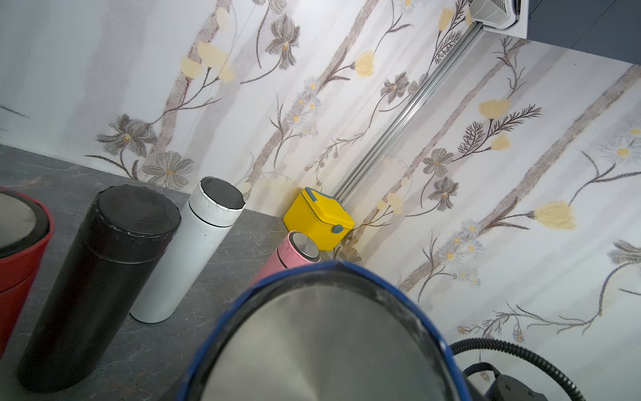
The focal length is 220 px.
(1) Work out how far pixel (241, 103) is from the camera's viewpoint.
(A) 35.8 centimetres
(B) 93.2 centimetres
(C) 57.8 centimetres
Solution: C
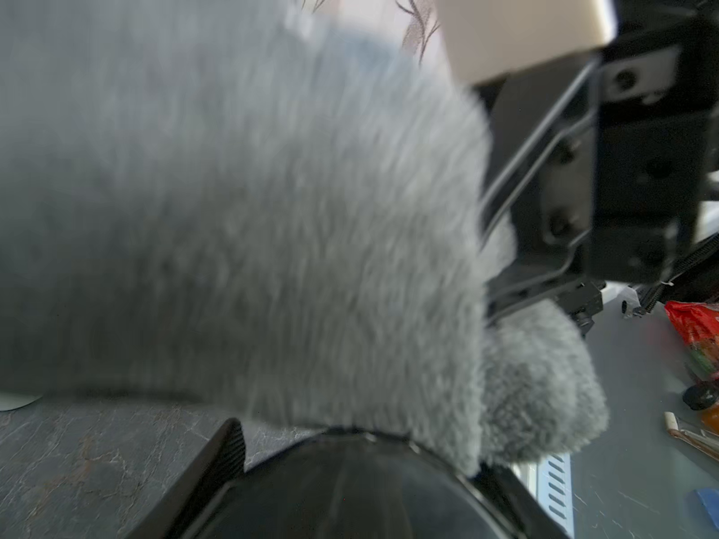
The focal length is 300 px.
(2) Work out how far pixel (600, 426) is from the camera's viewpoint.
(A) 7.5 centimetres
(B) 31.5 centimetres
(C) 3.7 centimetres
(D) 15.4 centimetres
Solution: A
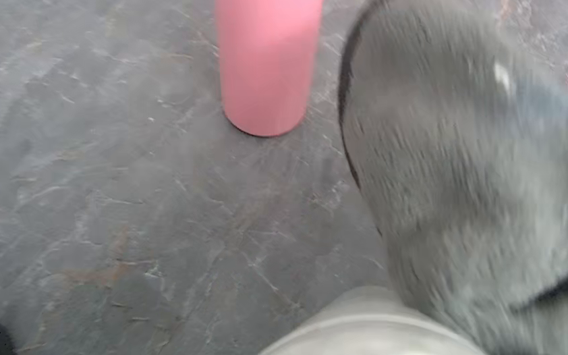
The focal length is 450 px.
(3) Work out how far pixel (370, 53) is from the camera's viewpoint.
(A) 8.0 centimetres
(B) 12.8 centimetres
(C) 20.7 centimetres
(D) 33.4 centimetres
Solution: B
